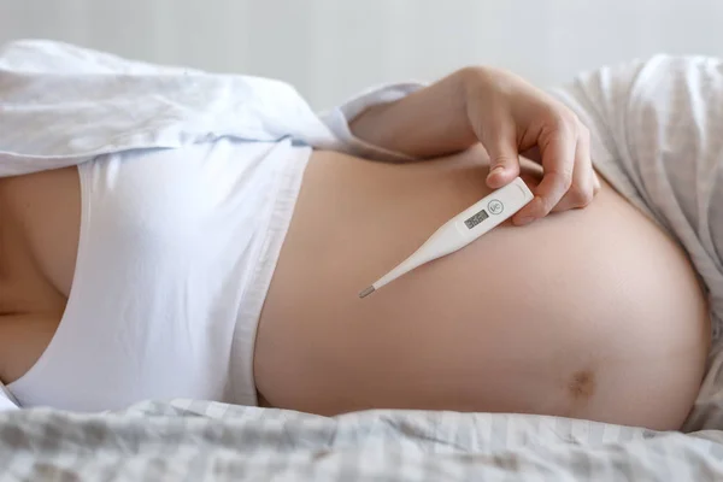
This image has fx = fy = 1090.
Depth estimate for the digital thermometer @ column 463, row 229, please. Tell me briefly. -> Roughly 695 mm from the viewpoint.
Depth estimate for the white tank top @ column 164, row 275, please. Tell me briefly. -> Roughly 699 mm from the viewpoint.
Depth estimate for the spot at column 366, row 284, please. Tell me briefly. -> Roughly 714 mm from the viewpoint.
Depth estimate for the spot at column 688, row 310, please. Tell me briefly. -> Roughly 721 mm from the viewpoint.
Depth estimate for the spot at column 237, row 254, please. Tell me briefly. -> Roughly 732 mm from the viewpoint.
